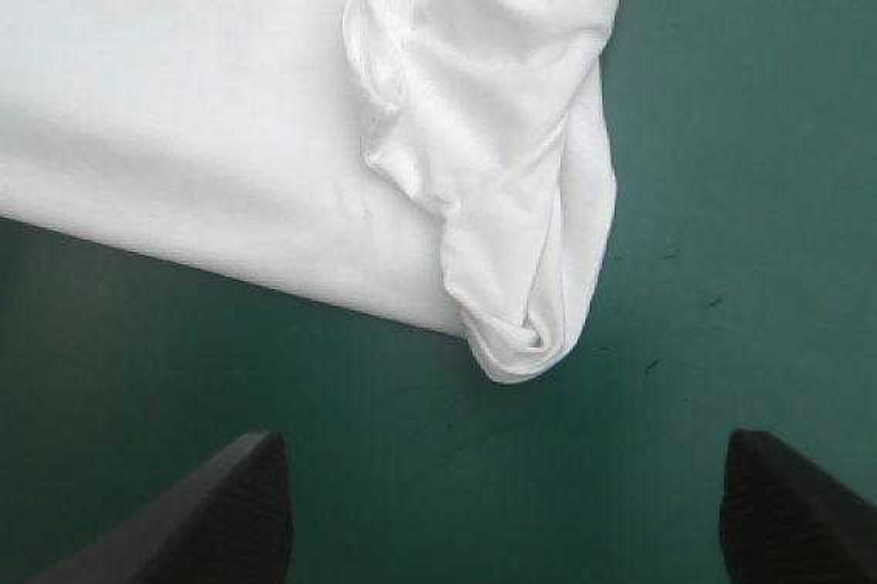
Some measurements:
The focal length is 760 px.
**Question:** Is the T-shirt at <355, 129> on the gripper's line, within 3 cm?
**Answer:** no

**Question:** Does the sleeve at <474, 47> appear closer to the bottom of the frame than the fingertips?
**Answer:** no

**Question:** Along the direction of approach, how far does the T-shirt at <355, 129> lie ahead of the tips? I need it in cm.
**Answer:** about 18 cm

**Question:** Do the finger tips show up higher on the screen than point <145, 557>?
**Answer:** yes

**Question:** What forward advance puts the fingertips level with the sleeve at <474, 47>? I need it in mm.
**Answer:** about 180 mm

